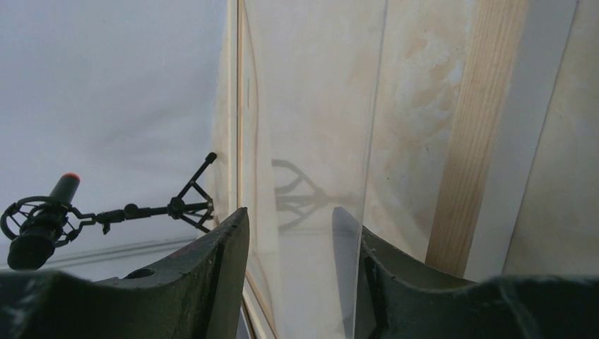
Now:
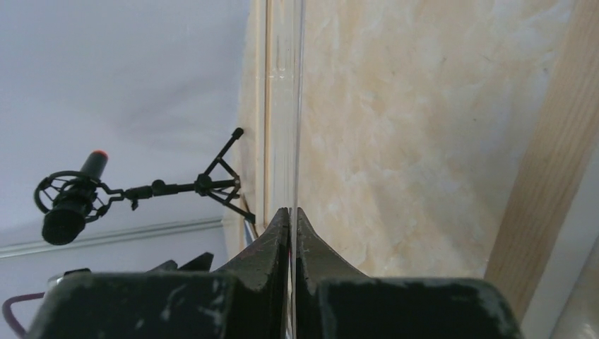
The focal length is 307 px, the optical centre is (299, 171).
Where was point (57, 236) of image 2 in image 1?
[24, 263]
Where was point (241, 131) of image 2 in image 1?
[214, 156]
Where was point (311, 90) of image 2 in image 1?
[272, 128]
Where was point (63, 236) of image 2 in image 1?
[31, 262]
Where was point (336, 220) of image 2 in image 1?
[293, 248]
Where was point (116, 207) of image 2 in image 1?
[87, 231]
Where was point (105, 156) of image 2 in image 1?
[77, 179]
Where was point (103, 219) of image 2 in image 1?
[73, 243]
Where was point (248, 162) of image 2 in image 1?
[222, 186]
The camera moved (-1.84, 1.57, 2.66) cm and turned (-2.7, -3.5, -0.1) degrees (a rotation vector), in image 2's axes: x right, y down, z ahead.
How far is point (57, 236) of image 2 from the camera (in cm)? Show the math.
Same point in image 1: (24, 263)
Lens distortion: small
Corrected for the turn = (24, 263) rotated by (2.7, 3.5, 0.1) degrees = (59, 243)
Disparity in y = 243 − 236 = 7 px, too small to triangulate
Estimated depth ≈ 41.4 cm
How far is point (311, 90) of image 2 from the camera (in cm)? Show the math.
Same point in image 1: (272, 128)
Lens distortion: small
Corrected for the turn = (272, 128) rotated by (2.7, 3.5, 0.1) degrees = (291, 113)
Disparity in y = 113 − 90 = 23 px
Pixels from centre = 113 − 171 = -58 px
Depth = (focal length × move down − pixels from centre × move ahead) / disparity = (307 × 1.57 − (-58) × 2.66) / 23 = (481.99 − (-154.28)) / 23 = 636.27 / 23 = 27.7 cm
